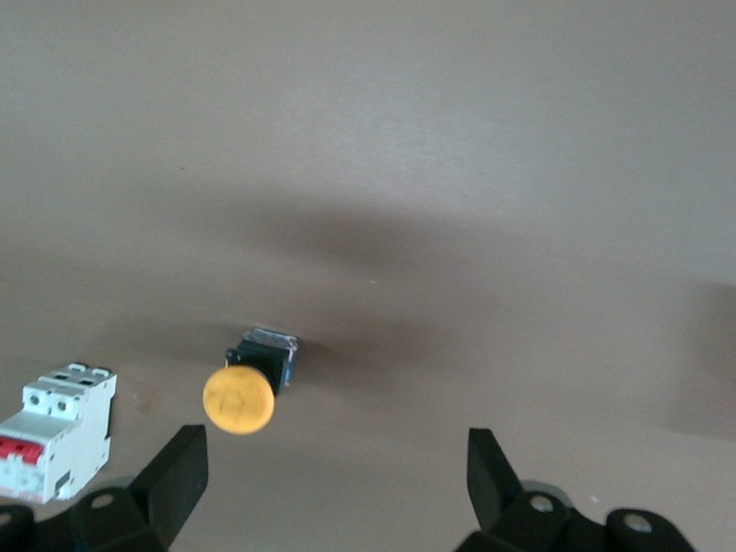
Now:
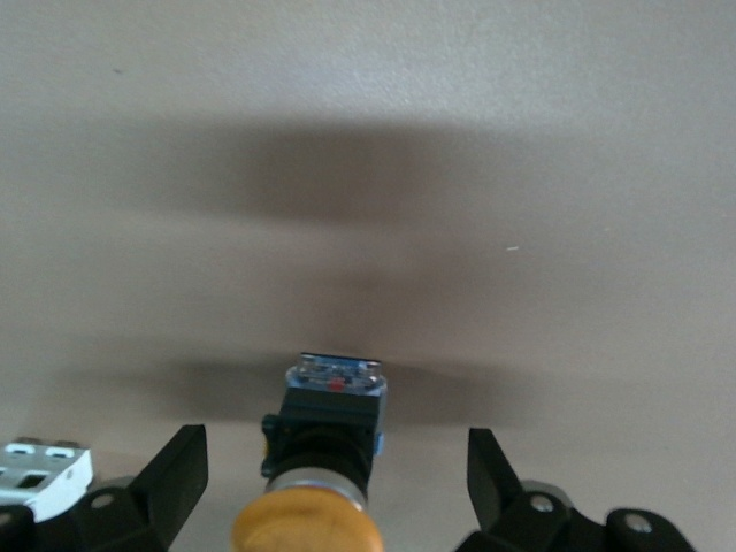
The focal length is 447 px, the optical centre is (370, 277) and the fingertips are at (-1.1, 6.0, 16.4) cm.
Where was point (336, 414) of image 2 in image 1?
[265, 353]
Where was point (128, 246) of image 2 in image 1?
[168, 256]
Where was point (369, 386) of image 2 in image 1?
[286, 345]
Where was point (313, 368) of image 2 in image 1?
[259, 334]
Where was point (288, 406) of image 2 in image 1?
[241, 347]
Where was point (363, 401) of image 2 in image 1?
[281, 350]
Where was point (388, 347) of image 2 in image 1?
[302, 329]
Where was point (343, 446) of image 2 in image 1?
[266, 365]
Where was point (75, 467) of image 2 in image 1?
[108, 382]
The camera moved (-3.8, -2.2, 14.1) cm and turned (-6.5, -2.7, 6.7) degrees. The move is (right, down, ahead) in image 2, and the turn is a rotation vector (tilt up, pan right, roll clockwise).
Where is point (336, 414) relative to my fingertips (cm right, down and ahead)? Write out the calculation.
In image 1: (265, 353)
Lens distortion: small
Corrected for the turn = (265, 353) rotated by (6.5, 2.7, -6.7) degrees = (295, 311)
Parallax in y = 311 - 414 = -103 px
Pixels from centre = 311 - 277 = 34 px
Depth = (focal length · move down - pixels from centre · move ahead) / parallax = (447 · (-2.2) - 34 · 14.1) / (-103) = (-983.4 - 479.4) / (-103) = -1462.8 / (-103) = 14.2 cm
Right of the camera = (x - centre x) · depth / focal length = (336 - 370) · 14.2 / 447 = -1.1 cm
Down from the camera = (y - centre y) · depth / focal length = (414 - 277) · 14.2 / 447 = 4.4 cm
From the fingertips = (right, down, depth) - fingertips = (-1.1, 4.4, 14.2) - (-1.1, 6.0, 16.4) = (0.0, -1.6, -2.2) cm
Between the fingers? no
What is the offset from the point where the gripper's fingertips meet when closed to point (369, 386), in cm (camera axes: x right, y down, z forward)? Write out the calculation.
In image 1: (286, 345)
Lens distortion: small
Corrected for the turn = (286, 345) rotated by (6.5, 2.7, -6.7) degrees = (314, 301)
Parallax in y = 301 - 386 = -85 px
Pixels from centre = 301 - 277 = 24 px
Depth = (focal length · move down - pixels from centre · move ahead) / parallax = (447 · (-2.2) - 24 · 14.1) / (-85) = (-983.4 - 338.4) / (-85) = -1321.8 / (-85) = 15.6 cm
Right of the camera = (x - centre x) · depth / focal length = (369 - 370) · 15.6 / 447 = 0.0 cm
Down from the camera = (y - centre y) · depth / focal length = (386 - 277) · 15.6 / 447 = 3.8 cm
From the fingertips = (right, down, depth) - fingertips = (0.0, 3.8, 15.6) - (-1.1, 6.0, 16.4) = (1.1, -2.2, -0.8) cm
Between the fingers? no
